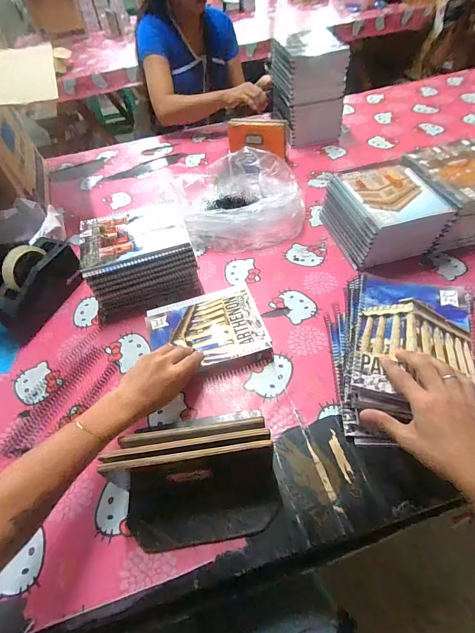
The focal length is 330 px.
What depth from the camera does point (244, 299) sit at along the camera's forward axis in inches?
24.49

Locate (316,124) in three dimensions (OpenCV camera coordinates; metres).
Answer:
(0.233, -0.569, 0.971)

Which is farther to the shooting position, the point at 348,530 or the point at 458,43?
the point at 458,43

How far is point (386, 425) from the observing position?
387mm

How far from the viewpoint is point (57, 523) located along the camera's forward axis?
1.445ft

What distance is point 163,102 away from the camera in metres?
1.089

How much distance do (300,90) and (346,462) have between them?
0.930 meters

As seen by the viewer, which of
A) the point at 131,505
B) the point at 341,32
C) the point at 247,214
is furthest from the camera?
the point at 341,32

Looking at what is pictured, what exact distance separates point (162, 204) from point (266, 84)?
0.684 meters

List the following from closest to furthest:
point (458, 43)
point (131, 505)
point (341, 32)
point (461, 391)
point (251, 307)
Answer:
point (461, 391) → point (131, 505) → point (251, 307) → point (458, 43) → point (341, 32)

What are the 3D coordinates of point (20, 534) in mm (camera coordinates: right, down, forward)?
(-211, 212, 319)

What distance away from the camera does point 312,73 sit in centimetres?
86.9

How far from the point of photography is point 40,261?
64.2 centimetres

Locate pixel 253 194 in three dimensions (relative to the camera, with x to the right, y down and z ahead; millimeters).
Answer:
(39, -306, 822)

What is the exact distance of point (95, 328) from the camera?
0.643 m

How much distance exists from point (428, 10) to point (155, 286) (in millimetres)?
2617

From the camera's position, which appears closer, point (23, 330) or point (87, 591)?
point (87, 591)

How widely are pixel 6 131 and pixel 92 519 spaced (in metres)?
0.935

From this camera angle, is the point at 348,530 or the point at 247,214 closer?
the point at 348,530

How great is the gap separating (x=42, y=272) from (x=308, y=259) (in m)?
0.543

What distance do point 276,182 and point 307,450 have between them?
1.933ft

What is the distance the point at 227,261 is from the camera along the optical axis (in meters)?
0.726

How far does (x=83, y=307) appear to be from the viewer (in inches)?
26.71
